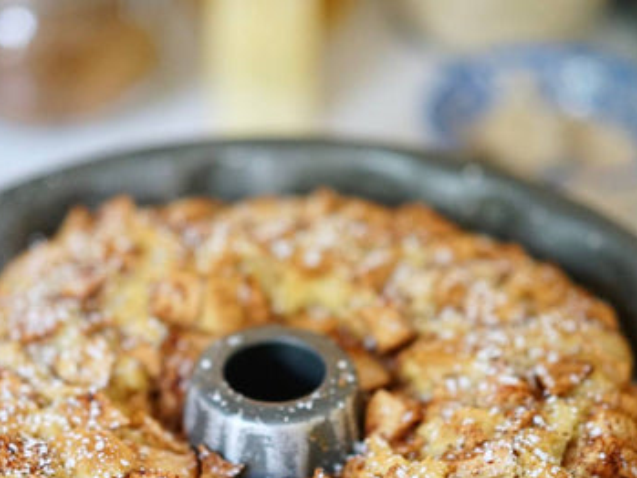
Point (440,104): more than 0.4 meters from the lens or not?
yep
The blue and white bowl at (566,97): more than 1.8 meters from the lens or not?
nope
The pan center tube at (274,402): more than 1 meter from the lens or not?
nope
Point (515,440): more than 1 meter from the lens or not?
nope
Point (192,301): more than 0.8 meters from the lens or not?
nope
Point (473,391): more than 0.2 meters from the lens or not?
yep
